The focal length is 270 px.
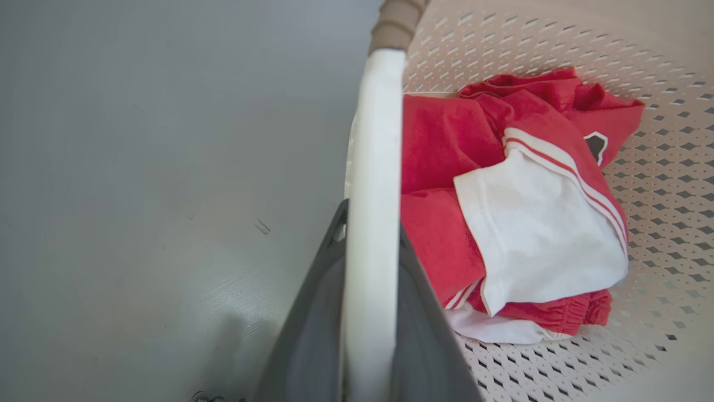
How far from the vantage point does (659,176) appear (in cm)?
19.5

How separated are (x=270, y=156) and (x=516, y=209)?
0.23 meters

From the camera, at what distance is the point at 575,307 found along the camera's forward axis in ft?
0.60

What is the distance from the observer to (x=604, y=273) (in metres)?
0.17

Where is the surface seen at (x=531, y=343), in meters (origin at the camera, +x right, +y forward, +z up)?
(0.121, 0.184, -0.105)

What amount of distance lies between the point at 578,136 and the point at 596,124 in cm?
2.3

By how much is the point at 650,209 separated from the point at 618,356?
11.5cm

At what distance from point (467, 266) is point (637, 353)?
140 millimetres

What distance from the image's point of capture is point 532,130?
6.00 inches

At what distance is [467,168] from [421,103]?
0.151 feet

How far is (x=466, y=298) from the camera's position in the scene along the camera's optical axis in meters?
0.19

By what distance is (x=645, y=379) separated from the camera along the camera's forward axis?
153mm

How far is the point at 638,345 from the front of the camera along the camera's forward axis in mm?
173

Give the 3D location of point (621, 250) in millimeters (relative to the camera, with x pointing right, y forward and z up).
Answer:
(177, 174, -39)

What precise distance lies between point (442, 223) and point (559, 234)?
0.257 ft

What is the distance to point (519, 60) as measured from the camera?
16.2cm

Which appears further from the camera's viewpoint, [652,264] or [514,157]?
[652,264]

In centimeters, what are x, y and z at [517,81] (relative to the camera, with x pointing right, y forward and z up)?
(10.0, 16.7, 6.9)

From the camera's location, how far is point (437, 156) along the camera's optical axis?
154mm
